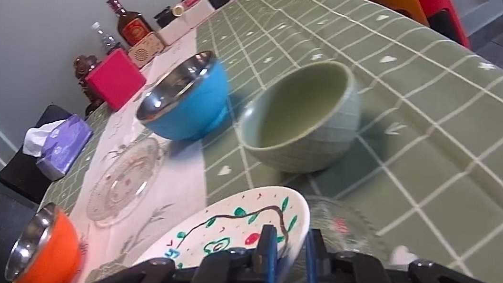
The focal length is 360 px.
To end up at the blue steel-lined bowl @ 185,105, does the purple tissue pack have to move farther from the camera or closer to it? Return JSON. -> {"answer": "closer"}
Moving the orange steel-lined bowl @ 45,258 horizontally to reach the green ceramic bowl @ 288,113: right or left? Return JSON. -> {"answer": "right"}
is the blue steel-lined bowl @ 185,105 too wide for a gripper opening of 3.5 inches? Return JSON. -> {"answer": true}
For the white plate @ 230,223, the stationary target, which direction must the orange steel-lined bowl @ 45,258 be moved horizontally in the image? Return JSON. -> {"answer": "right"}
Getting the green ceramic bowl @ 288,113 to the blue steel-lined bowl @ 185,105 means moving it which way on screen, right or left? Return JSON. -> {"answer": "left"}
